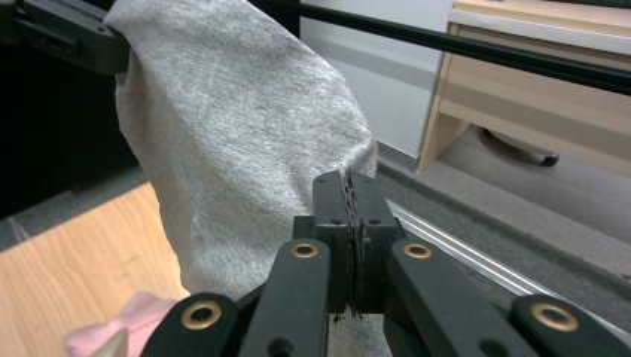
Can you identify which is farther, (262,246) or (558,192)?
(558,192)

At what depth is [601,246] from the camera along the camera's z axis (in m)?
1.183

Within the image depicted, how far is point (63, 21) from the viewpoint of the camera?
14.6cm

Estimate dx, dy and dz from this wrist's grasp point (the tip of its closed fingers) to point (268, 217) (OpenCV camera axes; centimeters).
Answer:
(-2.7, 0.9, 1.6)

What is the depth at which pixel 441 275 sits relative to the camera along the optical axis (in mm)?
61

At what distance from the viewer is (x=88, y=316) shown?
39.4cm

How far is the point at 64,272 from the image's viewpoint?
1.450 ft

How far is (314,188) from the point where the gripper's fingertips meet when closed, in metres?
0.016

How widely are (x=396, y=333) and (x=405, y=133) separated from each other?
1.492m

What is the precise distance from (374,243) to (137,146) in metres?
0.169

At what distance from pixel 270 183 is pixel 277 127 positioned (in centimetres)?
2.5

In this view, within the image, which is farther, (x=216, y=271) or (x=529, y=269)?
(x=529, y=269)

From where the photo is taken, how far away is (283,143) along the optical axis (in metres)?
0.134

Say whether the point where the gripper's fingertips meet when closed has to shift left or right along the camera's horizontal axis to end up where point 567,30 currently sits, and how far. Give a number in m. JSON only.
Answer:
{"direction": "right", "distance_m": 0.713}

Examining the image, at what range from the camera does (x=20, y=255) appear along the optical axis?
18.36 inches

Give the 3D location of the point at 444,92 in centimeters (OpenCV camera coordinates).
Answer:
(52.2, -34.5, 130.2)

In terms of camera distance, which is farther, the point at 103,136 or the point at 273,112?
the point at 103,136

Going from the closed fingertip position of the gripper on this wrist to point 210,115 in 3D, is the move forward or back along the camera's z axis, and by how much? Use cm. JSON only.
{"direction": "forward", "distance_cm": 2.8}

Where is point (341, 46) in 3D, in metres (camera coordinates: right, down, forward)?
(0.123, -0.605, 1.486)

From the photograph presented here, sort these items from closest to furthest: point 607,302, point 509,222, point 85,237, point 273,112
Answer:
point 273,112, point 85,237, point 607,302, point 509,222

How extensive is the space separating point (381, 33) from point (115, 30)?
0.983 metres

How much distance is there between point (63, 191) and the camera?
131.2cm

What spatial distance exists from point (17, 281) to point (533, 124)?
54.95 inches

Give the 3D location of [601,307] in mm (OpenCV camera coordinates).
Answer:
(900, 405, 1009)

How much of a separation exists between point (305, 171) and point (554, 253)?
1.381m

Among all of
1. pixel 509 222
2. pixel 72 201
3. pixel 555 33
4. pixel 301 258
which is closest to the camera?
pixel 301 258

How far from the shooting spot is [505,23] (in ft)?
3.334
